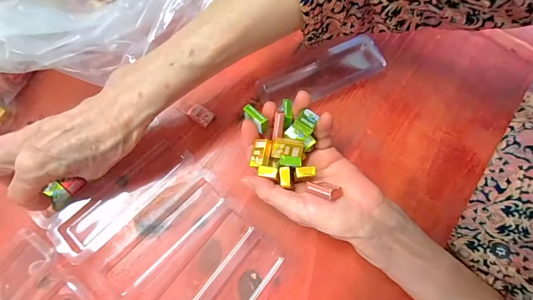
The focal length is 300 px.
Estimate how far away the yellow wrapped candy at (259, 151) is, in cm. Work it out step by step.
Edge pixels: (262, 138), (257, 167)
True span ≈ 2.6 cm
Apparent span = √((262 − 257)² + (167 − 138)²) = 29 px
Depth = focal length × true span / apparent span = 300 × 2.6 / 29 = 26.9 cm
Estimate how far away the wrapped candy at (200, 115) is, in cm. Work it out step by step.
Edge pixels: (190, 108), (211, 122)
True span ≈ 2.6 cm
Apparent span = √((211 − 190)² + (122 − 108)²) = 25 px
Depth = focal length × true span / apparent span = 300 × 2.6 / 25 = 31.2 cm
